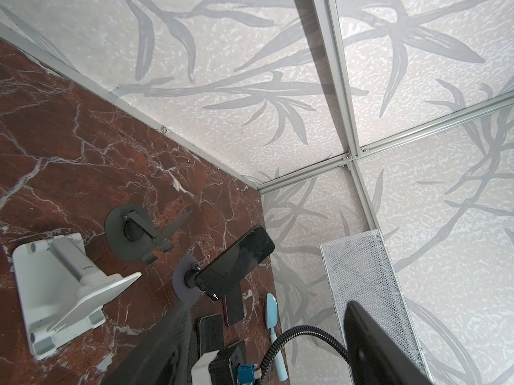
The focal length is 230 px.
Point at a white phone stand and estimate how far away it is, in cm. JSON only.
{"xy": [64, 287], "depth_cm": 26.4}
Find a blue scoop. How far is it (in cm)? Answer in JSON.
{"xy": [272, 305], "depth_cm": 69.4}
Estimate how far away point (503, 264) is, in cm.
60.7
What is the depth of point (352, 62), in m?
0.489
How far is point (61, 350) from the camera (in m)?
0.253
